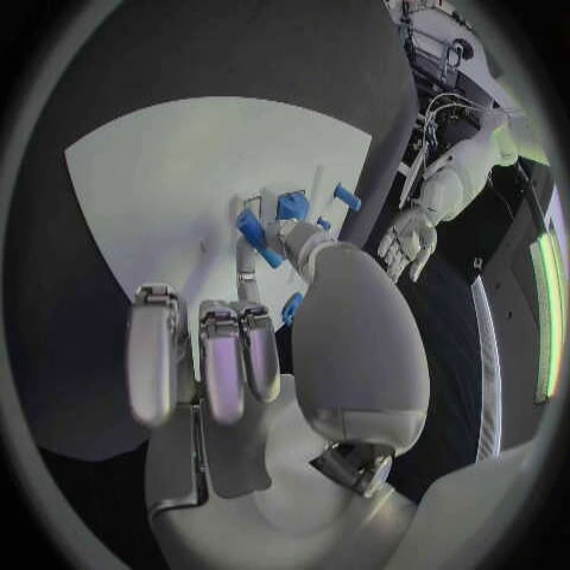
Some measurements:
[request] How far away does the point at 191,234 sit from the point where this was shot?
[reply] 12.2 cm
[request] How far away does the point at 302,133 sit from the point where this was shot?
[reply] 14.1 cm
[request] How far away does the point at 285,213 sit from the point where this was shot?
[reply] 14.7 cm
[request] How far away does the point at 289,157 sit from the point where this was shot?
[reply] 14.8 cm
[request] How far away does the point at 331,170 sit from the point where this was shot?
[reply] 20.5 cm
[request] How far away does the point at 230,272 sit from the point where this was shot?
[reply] 17.9 cm
